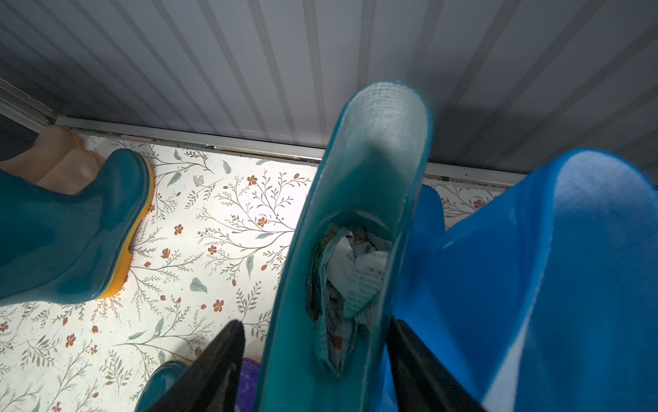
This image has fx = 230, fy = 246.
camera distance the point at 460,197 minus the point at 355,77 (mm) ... 81
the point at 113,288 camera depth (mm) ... 353
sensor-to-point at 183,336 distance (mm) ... 335
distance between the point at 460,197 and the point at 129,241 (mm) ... 534
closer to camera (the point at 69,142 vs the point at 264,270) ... point at 264,270
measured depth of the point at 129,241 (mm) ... 377
